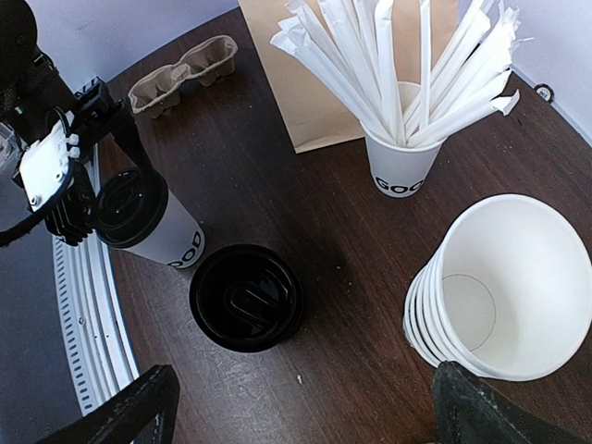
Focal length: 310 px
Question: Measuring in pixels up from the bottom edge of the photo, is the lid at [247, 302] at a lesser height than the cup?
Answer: yes

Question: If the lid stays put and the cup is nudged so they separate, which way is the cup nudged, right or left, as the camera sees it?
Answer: left

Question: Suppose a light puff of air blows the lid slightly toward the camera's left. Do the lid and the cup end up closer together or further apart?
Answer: closer together

